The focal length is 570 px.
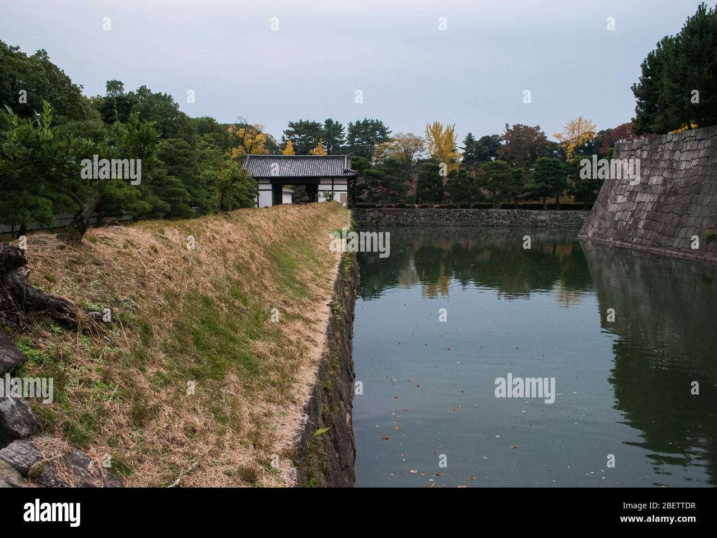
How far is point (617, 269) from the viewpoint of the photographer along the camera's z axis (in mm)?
23714

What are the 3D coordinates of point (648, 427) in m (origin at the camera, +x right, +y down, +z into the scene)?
(3.97, 2.17, 7.82)

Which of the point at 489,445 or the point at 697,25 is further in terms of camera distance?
the point at 697,25

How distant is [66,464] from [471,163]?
229 feet

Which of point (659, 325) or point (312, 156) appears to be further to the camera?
point (312, 156)

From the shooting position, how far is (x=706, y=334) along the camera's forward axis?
12.6 meters

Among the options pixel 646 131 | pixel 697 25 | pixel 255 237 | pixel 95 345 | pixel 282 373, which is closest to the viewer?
pixel 95 345

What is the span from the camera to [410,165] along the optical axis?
70674 mm

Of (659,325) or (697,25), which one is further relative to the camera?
(697,25)

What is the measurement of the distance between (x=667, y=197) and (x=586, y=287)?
13.0m

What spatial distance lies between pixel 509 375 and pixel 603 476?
3472 mm

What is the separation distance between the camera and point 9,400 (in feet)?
10.5

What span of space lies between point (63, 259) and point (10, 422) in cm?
232

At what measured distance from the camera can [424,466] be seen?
676cm

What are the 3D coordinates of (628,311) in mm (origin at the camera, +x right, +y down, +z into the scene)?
(7215, 1145, 15314)

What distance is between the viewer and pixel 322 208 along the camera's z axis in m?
29.2

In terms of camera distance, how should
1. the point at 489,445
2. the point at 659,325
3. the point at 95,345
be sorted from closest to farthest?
the point at 95,345 < the point at 489,445 < the point at 659,325

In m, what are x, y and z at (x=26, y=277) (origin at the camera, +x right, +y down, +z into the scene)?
(-2.45, 0.06, 4.24)

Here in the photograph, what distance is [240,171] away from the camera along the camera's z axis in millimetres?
14756

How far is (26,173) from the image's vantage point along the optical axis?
6.11 m

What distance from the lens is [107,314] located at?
15.7ft

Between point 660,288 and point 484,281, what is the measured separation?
224 inches

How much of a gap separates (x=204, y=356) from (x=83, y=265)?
1379mm
